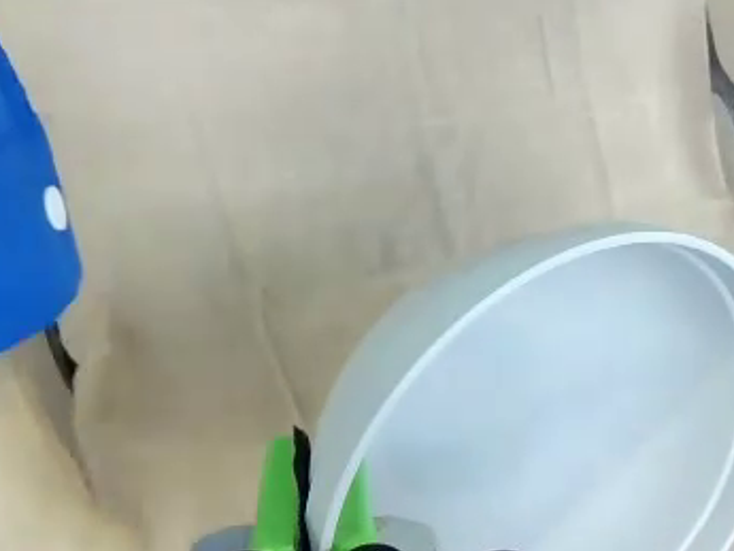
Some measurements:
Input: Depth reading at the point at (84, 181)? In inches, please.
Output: 13.8
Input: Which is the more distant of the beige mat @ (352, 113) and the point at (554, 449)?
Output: beige mat @ (352, 113)
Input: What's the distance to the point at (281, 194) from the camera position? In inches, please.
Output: 15.0
